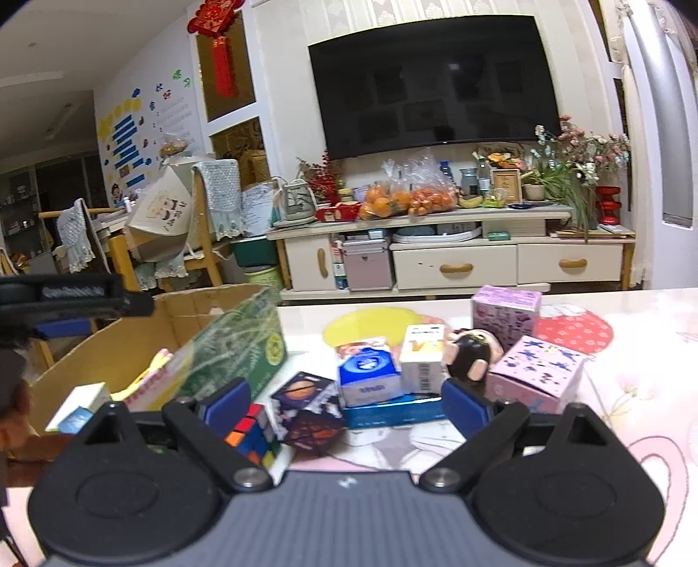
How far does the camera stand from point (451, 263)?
4.090ft

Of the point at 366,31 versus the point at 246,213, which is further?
the point at 246,213

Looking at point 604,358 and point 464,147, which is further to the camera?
point 464,147

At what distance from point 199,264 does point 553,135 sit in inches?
70.90

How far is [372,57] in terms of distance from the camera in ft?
3.96

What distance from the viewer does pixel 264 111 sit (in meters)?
1.49

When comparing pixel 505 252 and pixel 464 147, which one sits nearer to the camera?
pixel 505 252

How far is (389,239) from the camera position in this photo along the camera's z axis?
1335 mm

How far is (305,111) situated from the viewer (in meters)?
1.45

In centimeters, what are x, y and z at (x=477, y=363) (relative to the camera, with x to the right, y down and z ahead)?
(10.0, 4.6, 23.6)

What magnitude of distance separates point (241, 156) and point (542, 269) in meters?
1.64

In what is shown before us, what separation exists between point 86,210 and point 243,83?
42.66 inches

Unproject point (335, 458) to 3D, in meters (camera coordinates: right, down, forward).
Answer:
(-0.011, 0.122, 0.239)

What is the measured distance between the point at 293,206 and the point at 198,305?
1190mm

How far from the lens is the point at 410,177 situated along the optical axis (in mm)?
1266

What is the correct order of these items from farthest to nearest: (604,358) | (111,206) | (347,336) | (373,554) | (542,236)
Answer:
(111,206), (542,236), (347,336), (604,358), (373,554)

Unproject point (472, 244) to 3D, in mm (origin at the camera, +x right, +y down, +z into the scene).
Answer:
(485, -238, 1196)

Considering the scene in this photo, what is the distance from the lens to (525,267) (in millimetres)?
1155

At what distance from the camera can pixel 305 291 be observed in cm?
154.7

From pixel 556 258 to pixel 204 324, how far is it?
125.3 cm

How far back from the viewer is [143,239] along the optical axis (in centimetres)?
133.7

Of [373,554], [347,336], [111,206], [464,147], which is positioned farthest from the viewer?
[111,206]

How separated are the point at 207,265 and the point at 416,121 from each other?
48.11 inches
